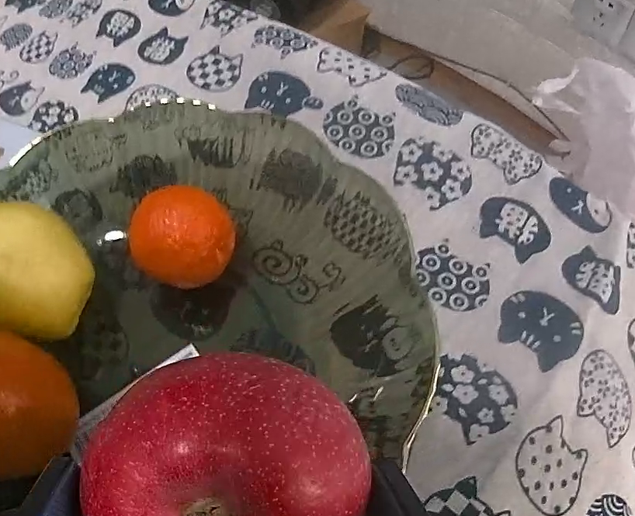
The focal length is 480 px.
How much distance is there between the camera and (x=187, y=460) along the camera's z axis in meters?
0.080

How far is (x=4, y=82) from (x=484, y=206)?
0.352 meters

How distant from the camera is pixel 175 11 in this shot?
314mm

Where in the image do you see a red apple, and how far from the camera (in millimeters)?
(227, 488), 78 millimeters

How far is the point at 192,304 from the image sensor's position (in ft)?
0.726

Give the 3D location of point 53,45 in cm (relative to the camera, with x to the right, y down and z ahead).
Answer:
(-19.9, -18.4, 32.0)

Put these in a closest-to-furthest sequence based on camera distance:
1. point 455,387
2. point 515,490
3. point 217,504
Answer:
point 217,504 < point 515,490 < point 455,387

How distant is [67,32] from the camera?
1.055 ft

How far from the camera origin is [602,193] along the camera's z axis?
1.815 ft

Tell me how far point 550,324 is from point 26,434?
0.724 feet

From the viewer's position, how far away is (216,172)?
0.260 meters

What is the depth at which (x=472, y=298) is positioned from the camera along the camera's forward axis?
0.213 m

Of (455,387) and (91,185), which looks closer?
(455,387)

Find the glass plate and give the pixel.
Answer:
(320, 170)

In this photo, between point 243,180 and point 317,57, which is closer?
point 243,180

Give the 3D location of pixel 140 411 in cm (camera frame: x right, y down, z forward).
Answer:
(-3.6, 3.1, 8.9)

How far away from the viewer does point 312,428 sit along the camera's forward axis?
0.288ft

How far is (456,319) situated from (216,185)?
5.61 inches

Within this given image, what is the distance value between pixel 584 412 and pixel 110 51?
1.212 feet
